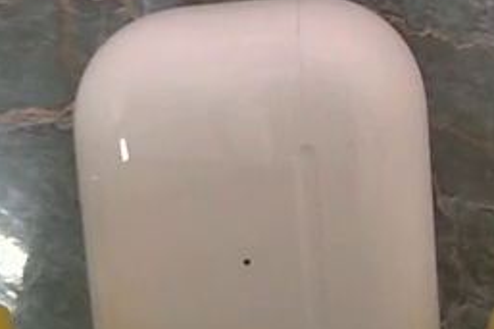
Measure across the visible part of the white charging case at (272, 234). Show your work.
Actual size: about 4.3 cm
Edge pixels: (88, 246), (431, 225)
Size in the image = sqrt((431 - 88)^2 + (246 - 225)^2) = 344 px
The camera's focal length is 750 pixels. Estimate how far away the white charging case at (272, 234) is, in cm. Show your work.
Distance from the camera = focal length * actual size / size in the image = 750 * 4.3 / 344 = 9.4 cm
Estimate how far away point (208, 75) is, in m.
0.088
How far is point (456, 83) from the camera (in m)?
0.104
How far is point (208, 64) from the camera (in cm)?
8.9
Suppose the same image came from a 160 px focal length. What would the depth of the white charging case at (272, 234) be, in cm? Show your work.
Distance from the camera = focal length * actual size / size in the image = 160 * 4.3 / 344 = 2.0 cm
